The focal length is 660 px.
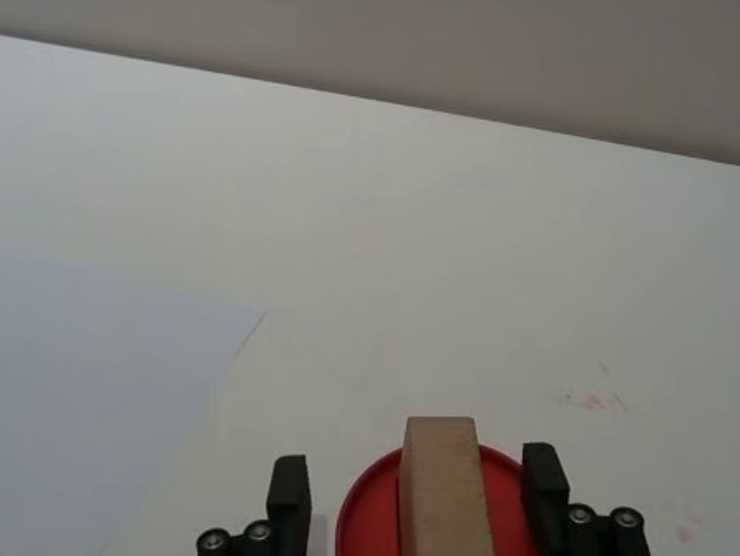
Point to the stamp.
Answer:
[448,513]

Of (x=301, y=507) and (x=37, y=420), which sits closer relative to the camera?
(x=301, y=507)

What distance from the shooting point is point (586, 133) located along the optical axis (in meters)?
0.374

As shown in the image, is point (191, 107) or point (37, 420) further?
point (191, 107)

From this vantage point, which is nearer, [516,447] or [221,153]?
[516,447]

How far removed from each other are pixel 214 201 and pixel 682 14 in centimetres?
24.4

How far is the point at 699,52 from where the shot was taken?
32.1cm

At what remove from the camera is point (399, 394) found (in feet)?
0.757

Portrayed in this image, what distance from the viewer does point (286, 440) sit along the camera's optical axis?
0.216m

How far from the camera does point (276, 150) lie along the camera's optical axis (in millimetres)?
362

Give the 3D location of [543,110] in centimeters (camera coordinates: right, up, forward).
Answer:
(10.0, 9.6, 37.5)

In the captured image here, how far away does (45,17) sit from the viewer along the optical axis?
1.550 ft

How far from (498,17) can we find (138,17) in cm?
24.0

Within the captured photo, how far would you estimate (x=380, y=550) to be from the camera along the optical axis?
0.176 metres

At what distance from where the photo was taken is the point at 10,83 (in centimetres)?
42.6

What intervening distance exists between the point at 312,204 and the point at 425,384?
0.124m

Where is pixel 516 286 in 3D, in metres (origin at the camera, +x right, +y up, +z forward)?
(0.062, -0.004, 0.275)

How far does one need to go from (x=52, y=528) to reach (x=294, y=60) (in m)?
0.311
